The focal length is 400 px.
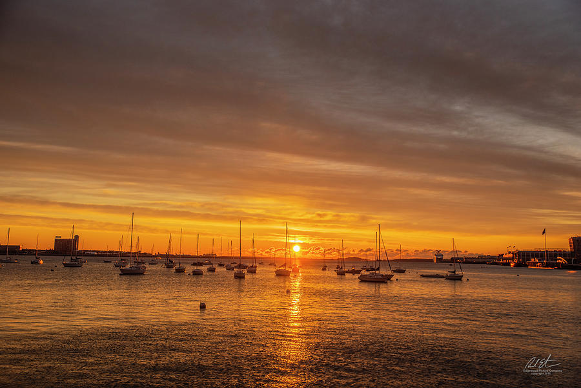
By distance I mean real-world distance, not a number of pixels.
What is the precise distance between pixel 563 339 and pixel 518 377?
17306 millimetres

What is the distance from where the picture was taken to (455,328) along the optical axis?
156 ft

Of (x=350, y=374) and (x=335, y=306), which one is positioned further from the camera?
(x=335, y=306)

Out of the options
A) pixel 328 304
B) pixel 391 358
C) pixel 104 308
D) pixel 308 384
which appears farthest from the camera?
pixel 328 304

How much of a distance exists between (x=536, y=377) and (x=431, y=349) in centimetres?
875

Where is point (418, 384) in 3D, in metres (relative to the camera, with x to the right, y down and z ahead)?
(8.77, 13.01, 27.66)

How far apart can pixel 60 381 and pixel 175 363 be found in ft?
25.6

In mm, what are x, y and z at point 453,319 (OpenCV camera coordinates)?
(22214, 17023, 55094)

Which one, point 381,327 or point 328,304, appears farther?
point 328,304

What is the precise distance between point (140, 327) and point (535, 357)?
39.0 meters

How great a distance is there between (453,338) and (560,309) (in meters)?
39.1

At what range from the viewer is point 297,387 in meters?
26.8

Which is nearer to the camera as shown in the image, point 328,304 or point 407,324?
point 407,324

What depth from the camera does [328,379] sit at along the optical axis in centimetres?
2827

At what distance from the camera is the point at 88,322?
154 feet

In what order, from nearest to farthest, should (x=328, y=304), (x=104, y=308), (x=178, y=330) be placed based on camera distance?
(x=178, y=330), (x=104, y=308), (x=328, y=304)

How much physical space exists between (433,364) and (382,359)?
3.97 m

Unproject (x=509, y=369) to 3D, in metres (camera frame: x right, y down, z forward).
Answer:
(17.04, 13.67, 31.53)

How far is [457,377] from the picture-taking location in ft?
96.2

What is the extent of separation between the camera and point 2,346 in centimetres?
3431

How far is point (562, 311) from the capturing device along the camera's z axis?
215ft

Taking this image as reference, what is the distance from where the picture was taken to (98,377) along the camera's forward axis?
27.6m

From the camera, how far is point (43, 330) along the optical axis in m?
41.3
